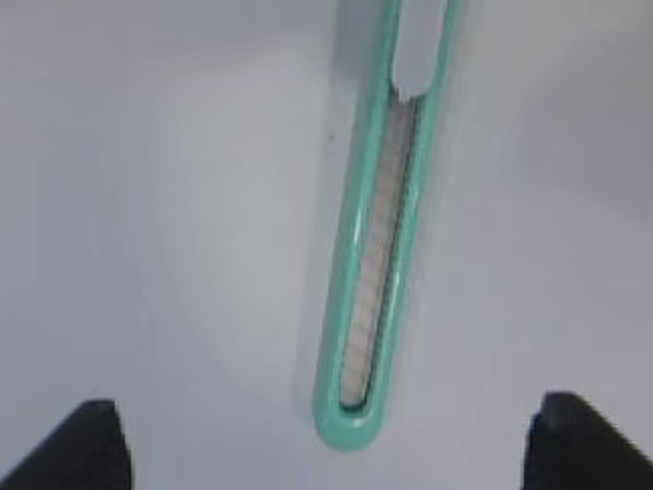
Horizontally, the teal knife @ (379, 196) is offset from the gripper to the right.
